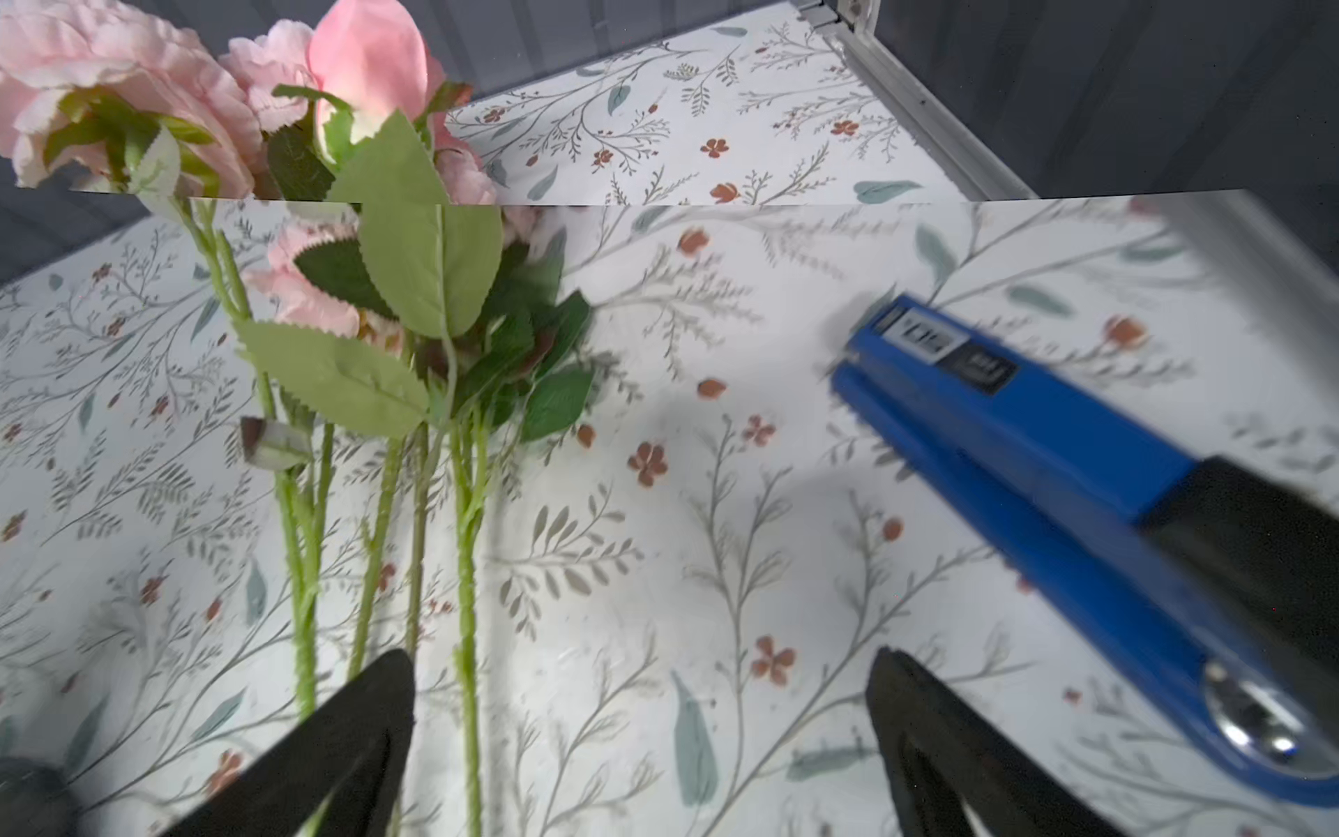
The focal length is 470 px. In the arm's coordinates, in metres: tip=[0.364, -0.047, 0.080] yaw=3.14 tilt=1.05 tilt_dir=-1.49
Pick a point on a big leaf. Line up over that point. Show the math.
Big leaf: at (341, 376)
Where the gripper would land: (682, 703)
Offset right in the picture ≈ -0.113 m
Offset up in the picture ≈ 0.090 m
Picture right, in the arm's axes = (cos(yaw), sin(yaw)) = (cos(3.14), sin(3.14)) = (-1.000, 0.002)
Picture up, in the arm's axes = (-sin(yaw), cos(yaw)) = (-0.002, -1.000)
Move = offset right × picture right + offset up × picture up = -0.113 × (-1.000, 0.002) + 0.090 × (-0.002, -1.000) = (0.113, -0.090) m
New position = tip + move = (0.364, -0.047) + (0.113, -0.090) = (0.477, -0.137) m
Distance to move = √(0.113² + (-0.090)²) = 0.144 m
Lined up before moving (within 0.02 m)? 0.144 ≥ 0.02, so no
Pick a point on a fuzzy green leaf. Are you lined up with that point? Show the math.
Fuzzy green leaf: at (332, 266)
Where the gripper would land: (682, 703)
Offset right in the picture ≈ -0.114 m
Offset up in the picture ≈ 0.121 m
Picture right, in the arm's axes = (cos(yaw), sin(yaw)) = (cos(3.14), sin(3.14)) = (-1.000, 0.002)
Picture up, in the arm's axes = (-sin(yaw), cos(yaw)) = (-0.002, -1.000)
Move = offset right × picture right + offset up × picture up = -0.114 × (-1.000, 0.002) + 0.121 × (-0.002, -1.000) = (0.114, -0.121) m
New position = tip + move = (0.364, -0.047) + (0.114, -0.121) = (0.478, -0.168) m
Distance to move = √(0.114² + (-0.121)²) = 0.166 m
Lined up (within 0.02 m)? 0.166 ≥ 0.02, so no
